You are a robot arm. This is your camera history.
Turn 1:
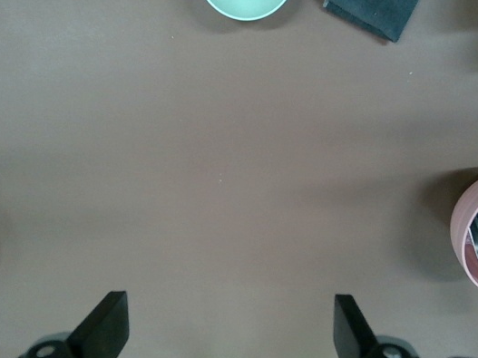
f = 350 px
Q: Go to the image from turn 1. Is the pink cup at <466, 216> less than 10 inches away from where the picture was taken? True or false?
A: False.
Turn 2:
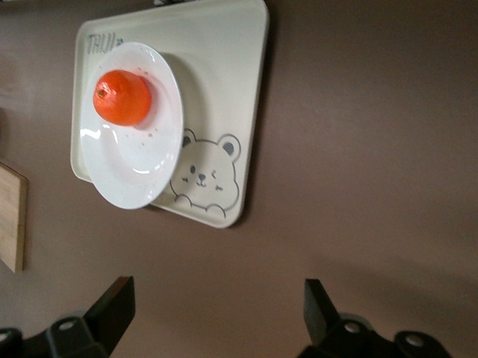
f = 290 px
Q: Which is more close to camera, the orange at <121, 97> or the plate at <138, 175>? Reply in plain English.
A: Of the orange at <121, 97> and the plate at <138, 175>, the shallower in depth is the orange.
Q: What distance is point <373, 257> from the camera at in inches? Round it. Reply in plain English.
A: The picture puts point <373, 257> at a depth of 11 inches.
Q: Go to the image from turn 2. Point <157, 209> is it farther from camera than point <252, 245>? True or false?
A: True.
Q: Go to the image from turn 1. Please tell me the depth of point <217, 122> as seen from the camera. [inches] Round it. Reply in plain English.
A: The depth at point <217, 122> is 20 inches.
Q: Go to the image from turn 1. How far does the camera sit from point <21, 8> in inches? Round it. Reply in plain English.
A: The depth of point <21, 8> is 18 inches.
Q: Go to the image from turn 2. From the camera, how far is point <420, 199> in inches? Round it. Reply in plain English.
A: The camera is separated from point <420, 199> by 10 inches.
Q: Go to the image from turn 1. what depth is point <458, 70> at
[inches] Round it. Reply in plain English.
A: Point <458, 70> appears at a camera distance of 19 inches.
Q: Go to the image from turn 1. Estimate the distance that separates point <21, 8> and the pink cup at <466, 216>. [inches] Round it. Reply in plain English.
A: The distance of point <21, 8> from the pink cup at <466, 216> is about 26 inches.
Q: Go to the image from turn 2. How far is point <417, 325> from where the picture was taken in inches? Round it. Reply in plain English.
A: Point <417, 325> sits 10 inches from the camera.
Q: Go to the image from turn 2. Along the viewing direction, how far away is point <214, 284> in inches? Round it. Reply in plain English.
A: From where the picture was taken, point <214, 284> is about 15 inches away.
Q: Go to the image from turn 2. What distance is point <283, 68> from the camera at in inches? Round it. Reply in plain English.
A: The picture puts point <283, 68> at a depth of 12 inches.
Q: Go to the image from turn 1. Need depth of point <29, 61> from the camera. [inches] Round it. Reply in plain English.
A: The estimated depth of point <29, 61> from the camera is 19 inches.
